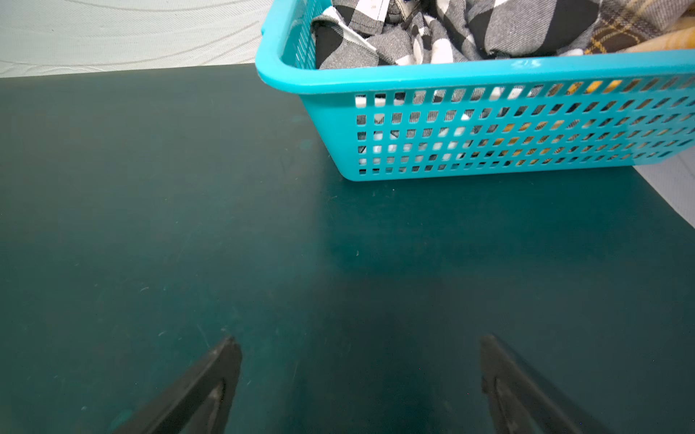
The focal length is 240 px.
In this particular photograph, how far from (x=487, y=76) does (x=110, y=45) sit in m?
0.500

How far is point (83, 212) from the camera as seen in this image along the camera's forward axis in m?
0.212

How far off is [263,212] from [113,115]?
0.260 m

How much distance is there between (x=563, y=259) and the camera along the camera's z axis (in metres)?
0.178

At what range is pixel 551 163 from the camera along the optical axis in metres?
0.213

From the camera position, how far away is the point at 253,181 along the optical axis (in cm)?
23.0

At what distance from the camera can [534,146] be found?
0.193 meters

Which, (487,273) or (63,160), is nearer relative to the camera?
(487,273)

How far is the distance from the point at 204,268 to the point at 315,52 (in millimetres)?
186

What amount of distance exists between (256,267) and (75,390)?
0.365 feet

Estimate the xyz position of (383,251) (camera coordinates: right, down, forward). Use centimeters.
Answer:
(2.4, 2.9, 18.5)

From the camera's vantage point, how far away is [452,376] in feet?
0.454

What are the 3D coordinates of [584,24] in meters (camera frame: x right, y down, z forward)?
(0.159, -0.120, 0.166)

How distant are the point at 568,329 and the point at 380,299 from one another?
0.381ft

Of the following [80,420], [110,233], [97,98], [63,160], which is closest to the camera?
[80,420]

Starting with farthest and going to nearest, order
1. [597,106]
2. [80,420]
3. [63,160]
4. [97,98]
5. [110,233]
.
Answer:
[97,98] → [63,160] → [110,233] → [597,106] → [80,420]

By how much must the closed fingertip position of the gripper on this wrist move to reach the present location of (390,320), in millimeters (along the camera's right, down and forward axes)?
(26, 15, 62)

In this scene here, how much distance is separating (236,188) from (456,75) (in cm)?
19.4

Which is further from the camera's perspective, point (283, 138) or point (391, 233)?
point (283, 138)

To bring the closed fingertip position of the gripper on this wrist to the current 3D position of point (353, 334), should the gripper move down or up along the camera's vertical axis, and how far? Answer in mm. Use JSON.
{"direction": "down", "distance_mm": 22}

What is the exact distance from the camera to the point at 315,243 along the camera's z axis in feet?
0.620

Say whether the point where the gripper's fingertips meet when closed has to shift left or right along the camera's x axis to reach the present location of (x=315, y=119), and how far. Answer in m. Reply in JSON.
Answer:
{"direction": "left", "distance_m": 0.023}

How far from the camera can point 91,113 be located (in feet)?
0.985

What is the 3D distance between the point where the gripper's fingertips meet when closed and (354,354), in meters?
0.059

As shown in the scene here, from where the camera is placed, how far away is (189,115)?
296mm

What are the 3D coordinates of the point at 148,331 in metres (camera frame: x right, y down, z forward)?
(-0.130, 0.072, 0.155)
